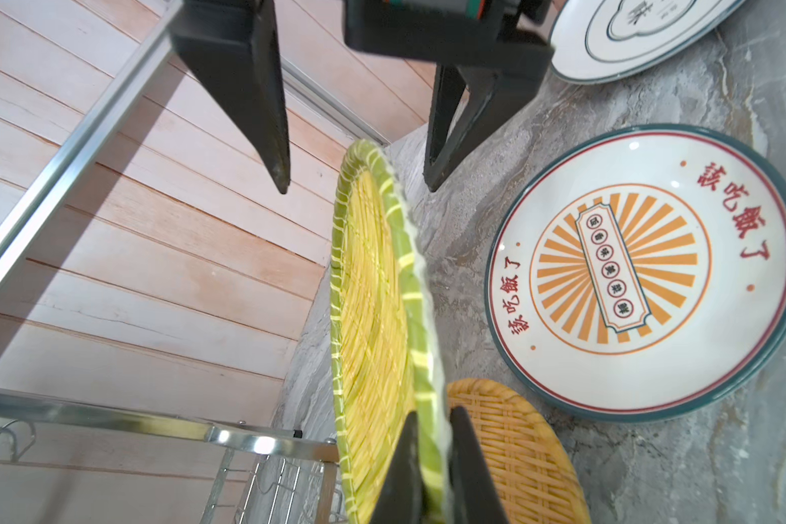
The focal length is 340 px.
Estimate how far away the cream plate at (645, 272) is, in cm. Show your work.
Physical size ≈ 18.8 cm
Opposite edges: (605, 136), (687, 410)
Size in the image = √((687 - 605)² + (410 - 136)²) = 286 px
Depth = focal length × physical size / size in the image = 340 × 18.8 / 286 = 22.3 cm
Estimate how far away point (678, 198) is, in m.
0.230
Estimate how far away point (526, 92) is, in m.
0.124
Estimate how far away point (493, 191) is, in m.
0.383
